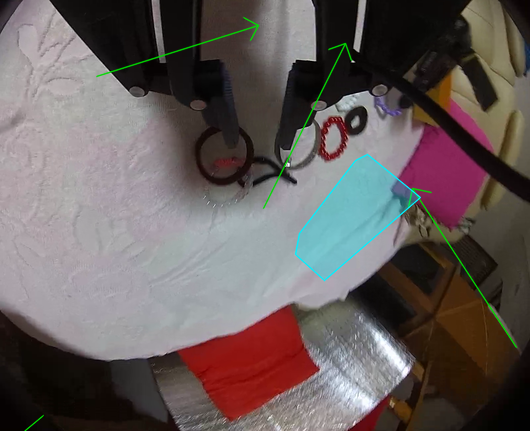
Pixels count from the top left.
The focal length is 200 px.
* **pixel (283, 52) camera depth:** 148 mm
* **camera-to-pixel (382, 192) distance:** 468 mm
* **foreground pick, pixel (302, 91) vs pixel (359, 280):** pixel (302, 91)
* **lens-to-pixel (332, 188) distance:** 300 mm
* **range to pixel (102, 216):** 140 mm
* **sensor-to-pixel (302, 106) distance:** 83 mm
